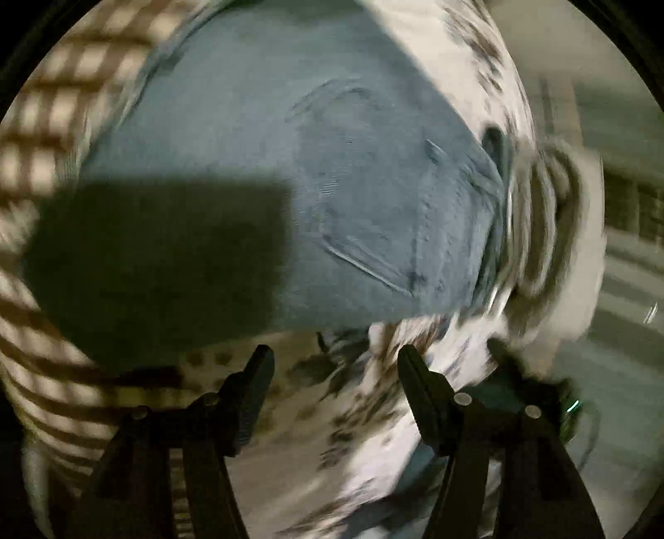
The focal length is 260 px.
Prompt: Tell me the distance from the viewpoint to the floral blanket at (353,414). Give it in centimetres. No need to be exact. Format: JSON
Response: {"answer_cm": 29}

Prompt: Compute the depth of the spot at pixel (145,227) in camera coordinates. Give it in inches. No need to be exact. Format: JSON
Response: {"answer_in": 4}

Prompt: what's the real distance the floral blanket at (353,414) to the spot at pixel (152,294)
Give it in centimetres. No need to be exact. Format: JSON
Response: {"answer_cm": 27}

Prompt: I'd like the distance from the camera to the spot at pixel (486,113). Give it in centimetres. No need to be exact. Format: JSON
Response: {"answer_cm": 30}

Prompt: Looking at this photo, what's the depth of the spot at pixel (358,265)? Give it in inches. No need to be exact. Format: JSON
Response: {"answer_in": 8}

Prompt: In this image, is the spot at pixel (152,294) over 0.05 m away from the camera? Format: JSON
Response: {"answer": true}

